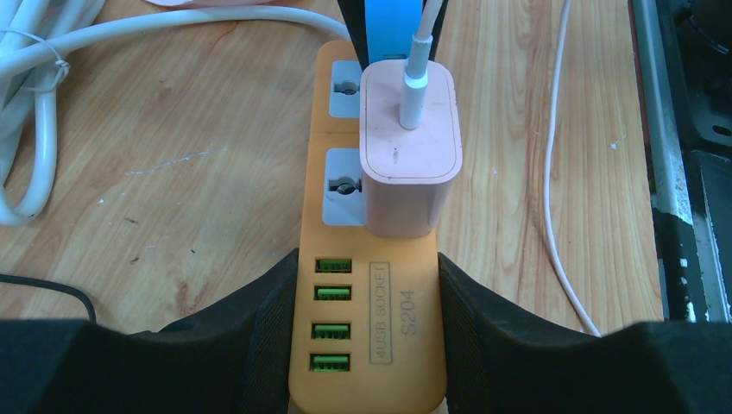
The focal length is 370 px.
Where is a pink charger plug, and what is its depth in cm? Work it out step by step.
Location: (410, 157)
Edges: (360, 148), (461, 148)
Span in the image = 461 - 360 = 101 px
True span: about 2.7 cm
Distance = focal length * true span / span in the image = 370 * 2.7 / 101 = 9.9 cm
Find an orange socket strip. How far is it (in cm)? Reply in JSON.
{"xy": [369, 370], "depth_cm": 11.4}
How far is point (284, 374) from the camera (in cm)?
11.0
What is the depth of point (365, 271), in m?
0.127
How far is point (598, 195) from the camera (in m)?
0.193
